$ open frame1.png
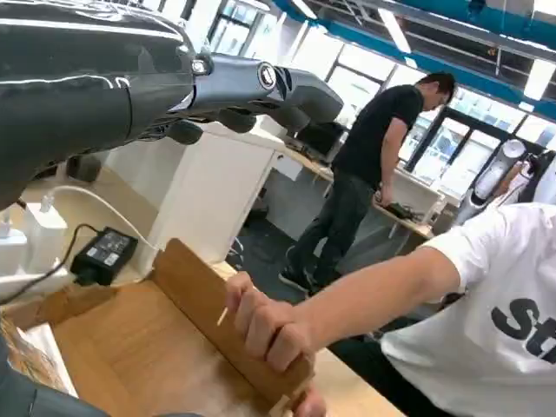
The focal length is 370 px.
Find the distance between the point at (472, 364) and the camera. 0.657 metres
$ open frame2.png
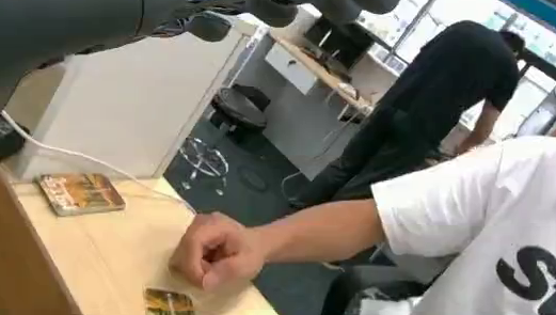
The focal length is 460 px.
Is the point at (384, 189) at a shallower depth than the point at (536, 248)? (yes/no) No
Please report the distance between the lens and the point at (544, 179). 0.557 metres
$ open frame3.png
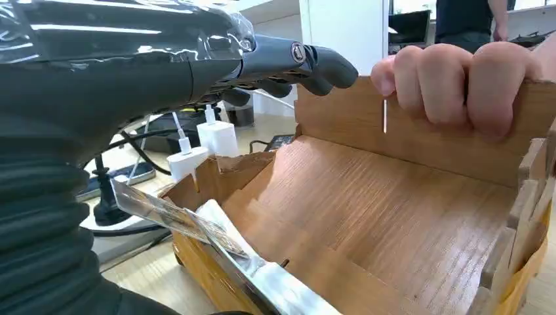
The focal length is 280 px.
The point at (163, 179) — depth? 0.437 metres
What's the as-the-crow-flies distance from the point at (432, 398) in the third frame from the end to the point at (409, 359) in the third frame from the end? 0.072 metres
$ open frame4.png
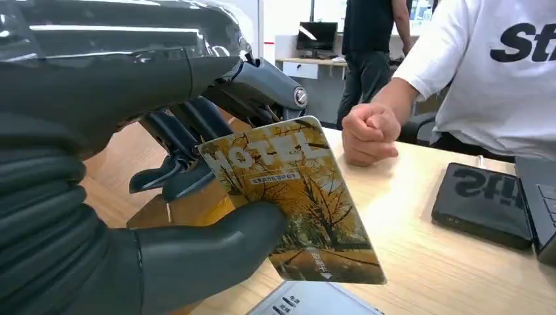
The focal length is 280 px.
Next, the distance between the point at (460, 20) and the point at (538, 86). 0.179 metres
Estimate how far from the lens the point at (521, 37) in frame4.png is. 0.475 metres
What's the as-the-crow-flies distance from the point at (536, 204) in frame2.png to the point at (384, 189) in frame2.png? 0.186 metres
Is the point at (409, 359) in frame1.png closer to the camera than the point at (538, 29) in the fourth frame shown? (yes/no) No
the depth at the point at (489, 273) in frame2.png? 0.577 metres
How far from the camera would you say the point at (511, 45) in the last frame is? 0.485 metres
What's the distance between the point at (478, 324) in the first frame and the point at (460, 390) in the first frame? 0.127 metres
